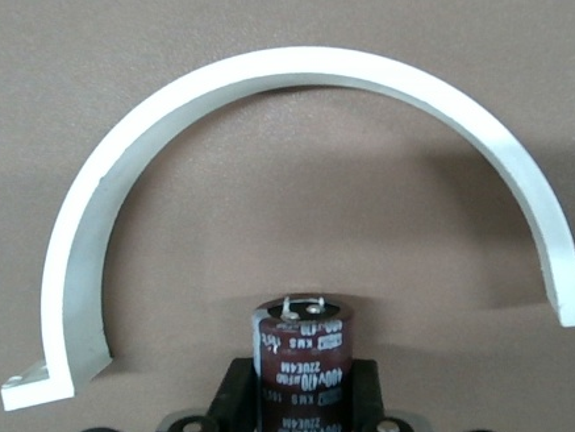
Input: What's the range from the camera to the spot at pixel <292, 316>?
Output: 146 millimetres, roughly.
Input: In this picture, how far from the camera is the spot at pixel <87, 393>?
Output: I'd estimate 192 millimetres.
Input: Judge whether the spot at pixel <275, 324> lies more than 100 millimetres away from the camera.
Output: yes
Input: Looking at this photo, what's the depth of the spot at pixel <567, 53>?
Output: Around 147 millimetres.
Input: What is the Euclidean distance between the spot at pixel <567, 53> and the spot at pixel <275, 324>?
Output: ~119 millimetres
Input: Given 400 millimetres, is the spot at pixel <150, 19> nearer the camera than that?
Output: yes
